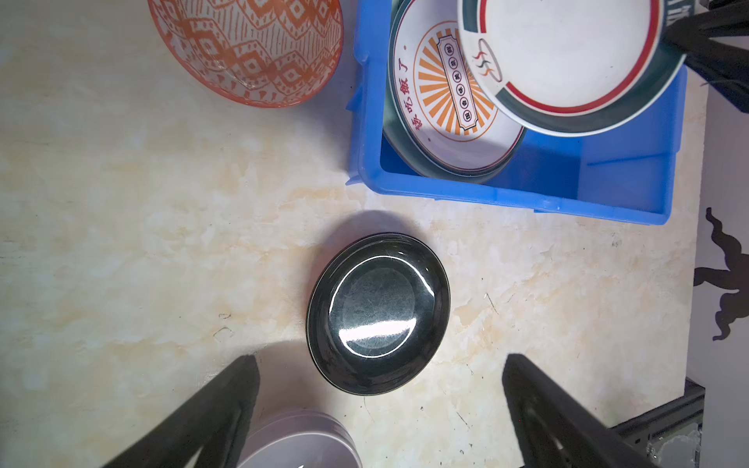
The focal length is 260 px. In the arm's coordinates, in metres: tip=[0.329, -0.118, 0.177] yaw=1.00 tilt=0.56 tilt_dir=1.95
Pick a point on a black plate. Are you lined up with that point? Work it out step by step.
Black plate: at (378, 314)
Going straight down, the gripper lands at: (317, 284)
Gap right in the picture ~ 0.063 m
Gap up in the picture ~ -0.038 m
Picture right, in the arm's axes = (cos(yaw), sin(yaw)) = (cos(1.00), sin(1.00)) = (0.540, 0.841)
Picture up, in the arm's axes = (-sin(yaw), cos(yaw)) = (-0.841, 0.540)
Move = gap right * picture right + gap up * picture up = 0.063 * (0.540, 0.841) + (-0.038) * (-0.841, 0.540) = (0.066, 0.032) m
Target = tip + move = (0.329, -0.118) + (0.066, 0.032) = (0.395, -0.086) m
Length of the move = sqrt(0.066**2 + 0.032**2) = 0.073 m
Lined up (within 0.02 m)? 0.073 >= 0.02, so no
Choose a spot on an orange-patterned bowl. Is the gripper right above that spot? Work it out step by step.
Orange-patterned bowl: at (258, 49)
Going straight down, the gripper lands at: (317, 284)
Gap right in the picture ~ -0.045 m
Gap up in the picture ~ 0.184 m
Picture right, in the arm's axes = (cos(yaw), sin(yaw)) = (cos(1.00), sin(1.00)) = (0.540, 0.841)
Picture up, in the arm's axes = (-sin(yaw), cos(yaw)) = (-0.841, 0.540)
Move = gap right * picture right + gap up * picture up = -0.045 * (0.540, 0.841) + 0.184 * (-0.841, 0.540) = (-0.179, 0.062) m
Target = tip + move = (0.329, -0.118) + (-0.179, 0.062) = (0.150, -0.056) m
Length of the move = sqrt((-0.179)**2 + 0.062**2) = 0.189 m
Lined up (within 0.02 m)? 0.189 >= 0.02, so no
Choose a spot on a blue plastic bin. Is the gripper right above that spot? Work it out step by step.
Blue plastic bin: at (604, 176)
Going straight down, the gripper lands at: (317, 284)
Gap right in the picture ~ 0.373 m
Gap up in the picture ~ 0.105 m
Picture right, in the arm's axes = (cos(yaw), sin(yaw)) = (cos(1.00), sin(1.00)) = (0.540, 0.841)
Picture up, in the arm's axes = (-sin(yaw), cos(yaw)) = (-0.841, 0.540)
Move = gap right * picture right + gap up * picture up = 0.373 * (0.540, 0.841) + 0.105 * (-0.841, 0.540) = (0.113, 0.370) m
Target = tip + move = (0.329, -0.118) + (0.113, 0.370) = (0.442, 0.252) m
Length of the move = sqrt(0.113**2 + 0.370**2) = 0.387 m
Lined up (within 0.02 m)? 0.387 >= 0.02, so no
